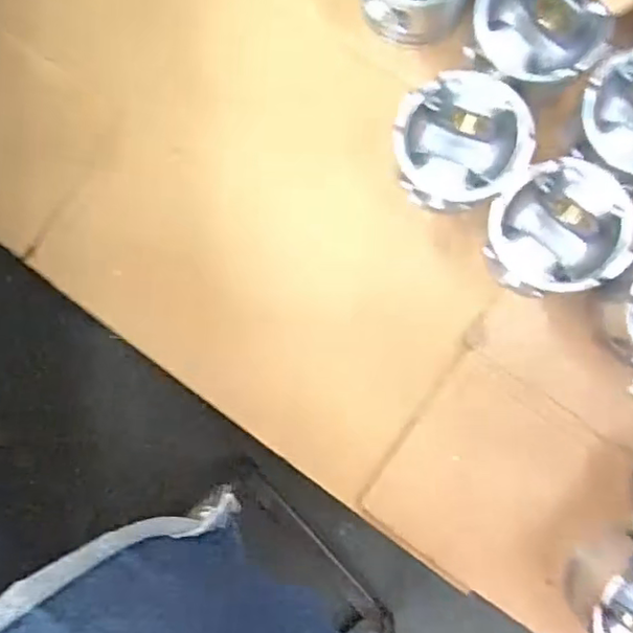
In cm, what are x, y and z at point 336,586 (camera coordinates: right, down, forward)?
(2.3, 32.6, 76.9)

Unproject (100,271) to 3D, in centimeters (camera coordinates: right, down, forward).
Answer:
(-23.6, -4.9, 68.1)

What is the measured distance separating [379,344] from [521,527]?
8.95 inches

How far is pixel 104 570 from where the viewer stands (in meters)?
0.361

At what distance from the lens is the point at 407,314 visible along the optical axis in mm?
663

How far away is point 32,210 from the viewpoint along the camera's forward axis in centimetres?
69.1

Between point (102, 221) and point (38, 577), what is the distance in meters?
0.428

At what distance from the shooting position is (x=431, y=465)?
0.650 m

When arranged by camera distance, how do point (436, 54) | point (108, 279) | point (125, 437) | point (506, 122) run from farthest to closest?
1. point (125, 437)
2. point (108, 279)
3. point (436, 54)
4. point (506, 122)

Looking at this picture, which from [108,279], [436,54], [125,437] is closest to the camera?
[436,54]

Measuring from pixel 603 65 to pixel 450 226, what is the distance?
189 millimetres

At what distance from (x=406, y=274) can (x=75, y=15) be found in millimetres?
445

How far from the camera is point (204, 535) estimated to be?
0.460m

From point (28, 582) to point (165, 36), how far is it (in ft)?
1.759

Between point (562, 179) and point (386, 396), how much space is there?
264 mm

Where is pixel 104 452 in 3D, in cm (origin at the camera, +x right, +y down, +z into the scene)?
(-27.2, 17.4, 79.7)

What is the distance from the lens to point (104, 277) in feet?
2.231

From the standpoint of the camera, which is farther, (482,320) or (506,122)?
(482,320)

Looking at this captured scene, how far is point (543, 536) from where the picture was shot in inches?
25.16

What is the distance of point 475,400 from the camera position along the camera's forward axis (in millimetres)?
641

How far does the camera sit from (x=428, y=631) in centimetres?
77.5

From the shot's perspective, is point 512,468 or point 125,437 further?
point 125,437

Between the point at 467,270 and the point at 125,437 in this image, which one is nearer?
the point at 467,270
